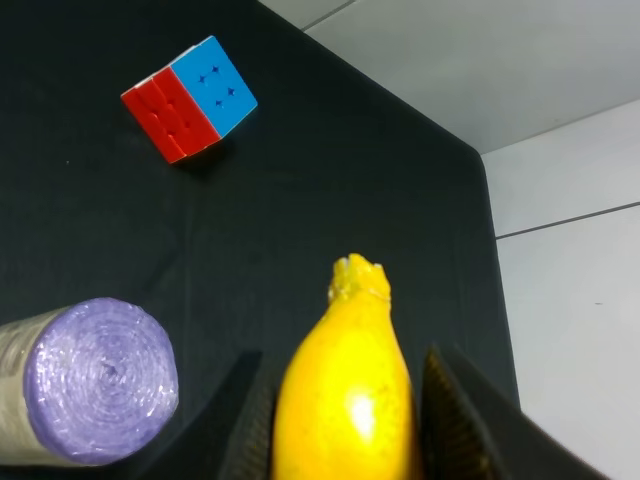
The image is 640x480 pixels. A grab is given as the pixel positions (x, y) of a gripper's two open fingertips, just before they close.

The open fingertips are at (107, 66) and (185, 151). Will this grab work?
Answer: No

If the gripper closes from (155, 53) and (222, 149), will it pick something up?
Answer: Yes

